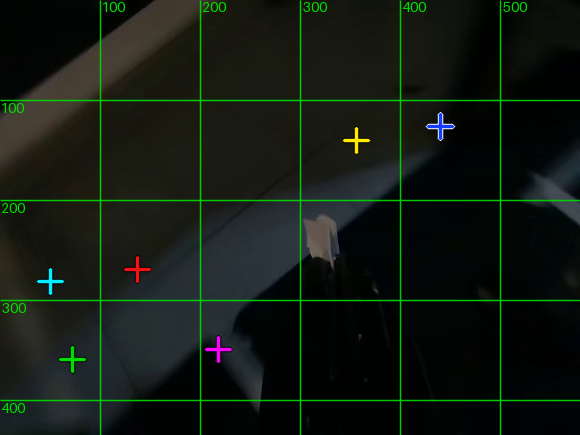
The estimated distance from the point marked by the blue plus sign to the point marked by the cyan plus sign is 0.935 m.
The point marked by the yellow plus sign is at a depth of 0.839 m.
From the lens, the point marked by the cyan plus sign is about 0.832 m away.
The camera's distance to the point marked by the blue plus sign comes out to 0.781 m.
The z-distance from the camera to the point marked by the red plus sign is 0.813 m.
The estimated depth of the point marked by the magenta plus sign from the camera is 0.727 m.
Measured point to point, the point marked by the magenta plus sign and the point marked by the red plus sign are 0.261 m apart.
